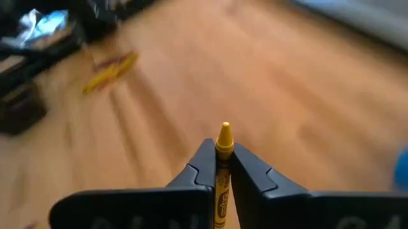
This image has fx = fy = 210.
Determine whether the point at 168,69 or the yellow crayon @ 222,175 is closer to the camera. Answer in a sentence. The nearer one is the yellow crayon @ 222,175.
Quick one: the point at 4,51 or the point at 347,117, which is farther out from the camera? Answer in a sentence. The point at 4,51 is further.
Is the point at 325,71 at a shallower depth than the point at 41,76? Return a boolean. True
